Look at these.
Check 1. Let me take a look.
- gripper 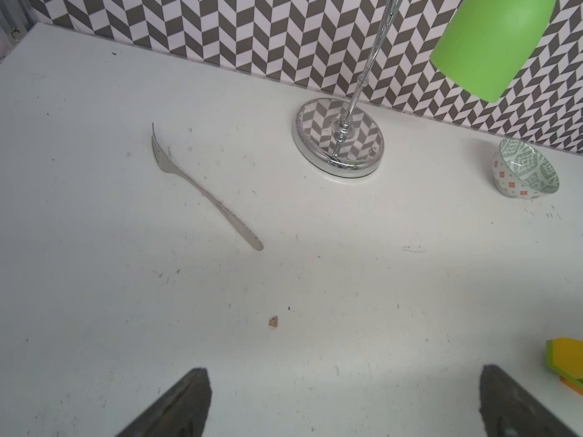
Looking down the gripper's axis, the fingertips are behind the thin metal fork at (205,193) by 229 mm.
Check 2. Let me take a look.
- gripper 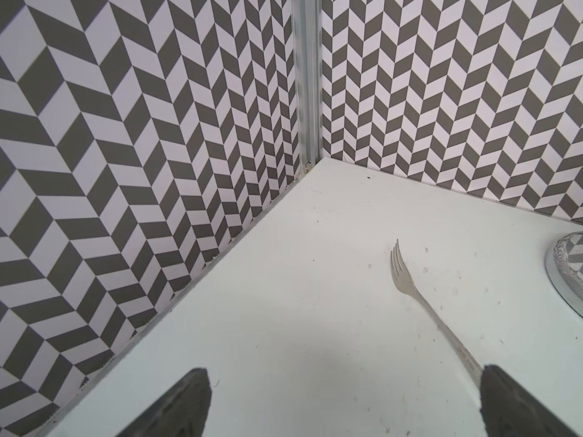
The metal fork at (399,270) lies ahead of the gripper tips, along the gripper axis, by 184 mm.
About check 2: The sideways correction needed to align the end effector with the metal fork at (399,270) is 79 mm right.
